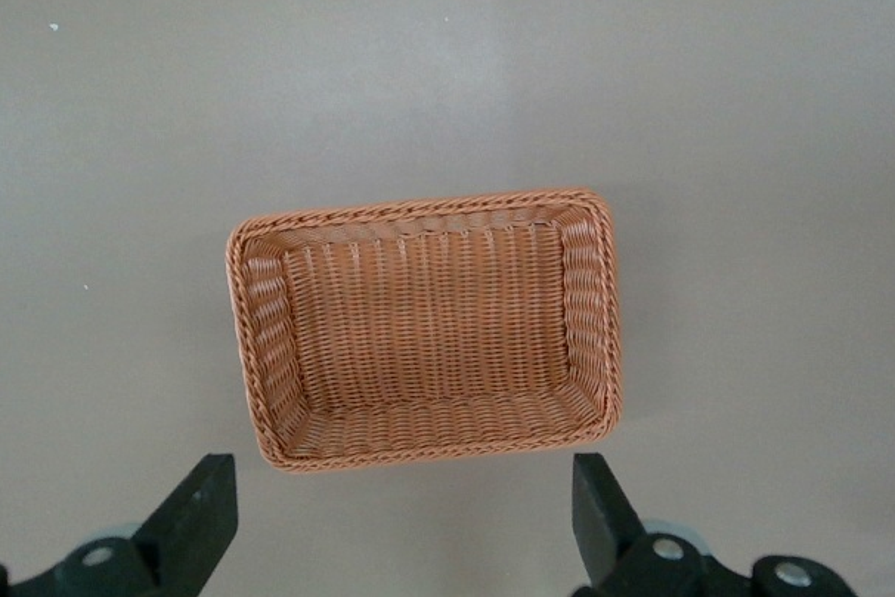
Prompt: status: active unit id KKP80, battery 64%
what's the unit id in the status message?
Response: KKP80

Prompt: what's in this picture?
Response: an empty brown woven basket sits on a plain grey surface, with two black gripper fingers at the bottom edge.

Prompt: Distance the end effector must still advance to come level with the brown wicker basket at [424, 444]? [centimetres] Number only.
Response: 36.9

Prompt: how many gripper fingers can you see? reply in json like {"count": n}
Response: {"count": 2}

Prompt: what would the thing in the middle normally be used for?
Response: holding or carrying small items

